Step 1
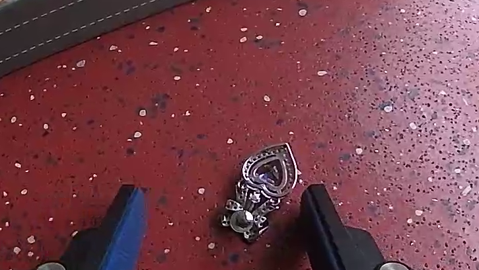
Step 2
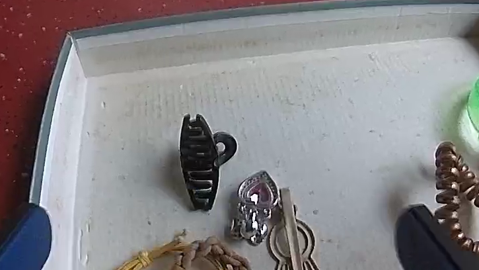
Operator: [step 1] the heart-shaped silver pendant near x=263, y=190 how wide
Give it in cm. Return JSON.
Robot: {"result_cm": 1.6}
